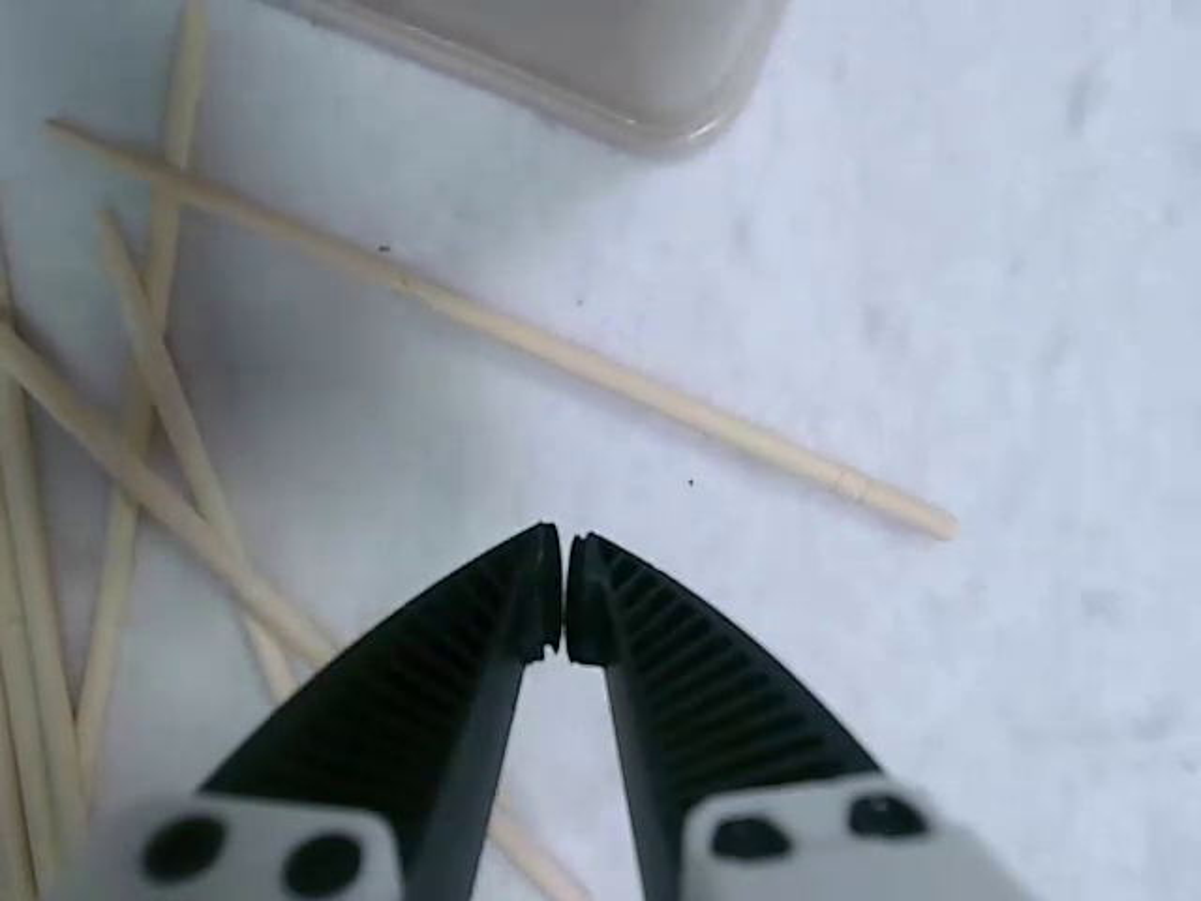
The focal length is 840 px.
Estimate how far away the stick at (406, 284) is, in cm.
17.0
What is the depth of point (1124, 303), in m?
0.165
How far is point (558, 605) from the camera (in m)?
0.129
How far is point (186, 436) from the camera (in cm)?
17.4
